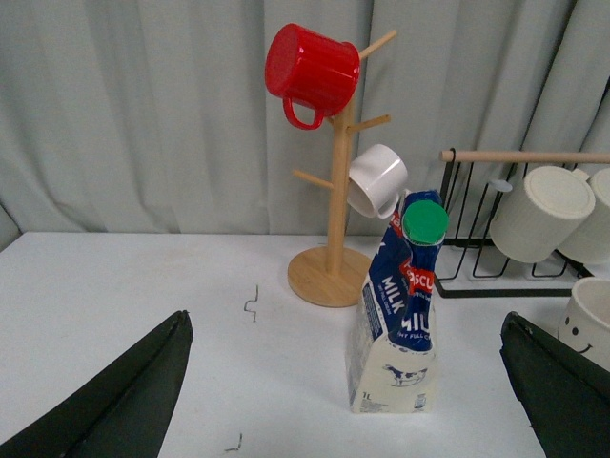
After rotating the photo 90 degrees clockwise, is the cup seen at (312,71) lower or higher than the round green screw cap seen at (424,219)?
a. higher
b. lower
a
Sweeping a sheet leftward across the whole view, which ends up covered last: the round green screw cap seen at (424,219) or the cup seen at (312,71)?
a. the round green screw cap
b. the cup
b
